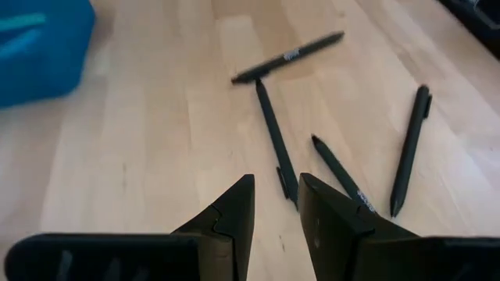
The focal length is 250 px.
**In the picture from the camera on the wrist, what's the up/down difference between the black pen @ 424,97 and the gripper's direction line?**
up: 0.014 metres

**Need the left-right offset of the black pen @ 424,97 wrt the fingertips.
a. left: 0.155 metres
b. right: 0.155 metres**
b

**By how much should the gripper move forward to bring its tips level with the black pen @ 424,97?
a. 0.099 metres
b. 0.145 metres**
b

